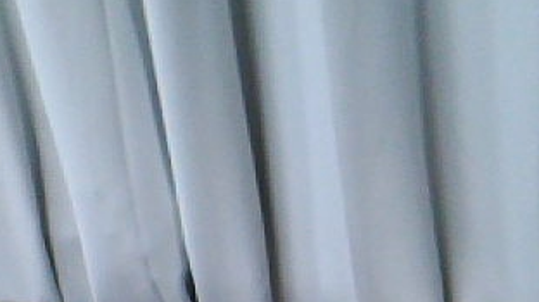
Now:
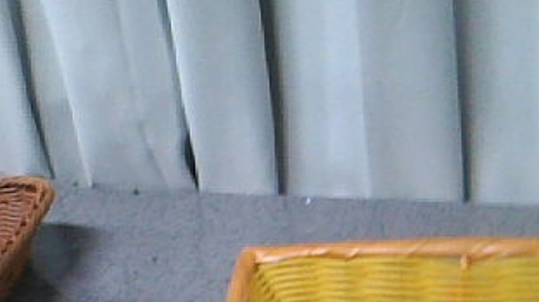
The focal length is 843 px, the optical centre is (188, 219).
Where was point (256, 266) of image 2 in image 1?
out of view
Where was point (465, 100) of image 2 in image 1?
[441, 235]
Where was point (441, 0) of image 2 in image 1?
[412, 148]
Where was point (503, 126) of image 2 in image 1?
[477, 259]
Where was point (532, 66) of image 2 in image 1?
[498, 205]
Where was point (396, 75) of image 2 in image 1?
[376, 212]
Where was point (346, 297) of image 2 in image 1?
out of view
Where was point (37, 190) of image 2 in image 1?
out of view
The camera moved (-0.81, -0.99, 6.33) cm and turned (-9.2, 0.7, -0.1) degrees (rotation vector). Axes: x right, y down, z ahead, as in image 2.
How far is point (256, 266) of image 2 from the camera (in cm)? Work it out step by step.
In image 1: out of view, so can't triangulate
Depth: about 59.6 cm
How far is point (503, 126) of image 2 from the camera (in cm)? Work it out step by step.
In image 1: (477, 259)
Lens distortion: small
With the camera's turn undone = (477, 259) rotated by (9.2, -0.7, 0.1) degrees = (467, 124)
Shift in x = 467 - 503 = -36 px
Pixels from centre = 467 - 188 = 279 px
Depth = (focal length * move right - pixels from centre * move ahead) / shift = (843 * (-0.81) - 279 * 6.33) / (-36) = (-682.83 - 1766.07) / (-36) = -2448.9 / (-36) = 68.0 cm
